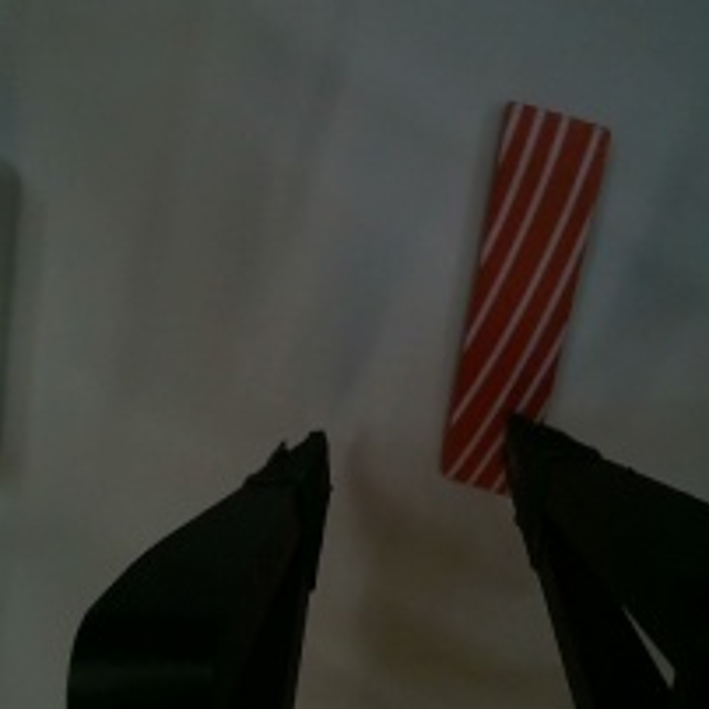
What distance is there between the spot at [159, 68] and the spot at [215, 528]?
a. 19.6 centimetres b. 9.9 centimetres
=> b
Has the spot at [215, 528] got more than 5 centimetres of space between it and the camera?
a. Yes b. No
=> a
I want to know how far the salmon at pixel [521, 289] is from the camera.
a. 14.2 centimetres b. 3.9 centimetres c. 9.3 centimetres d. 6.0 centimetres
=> a
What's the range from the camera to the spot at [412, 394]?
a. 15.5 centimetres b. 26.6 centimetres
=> a
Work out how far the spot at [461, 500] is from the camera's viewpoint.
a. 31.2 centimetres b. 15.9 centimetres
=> b
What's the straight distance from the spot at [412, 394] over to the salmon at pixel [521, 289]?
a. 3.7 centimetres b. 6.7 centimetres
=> a
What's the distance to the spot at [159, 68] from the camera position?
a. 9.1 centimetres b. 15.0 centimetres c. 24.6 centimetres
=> b
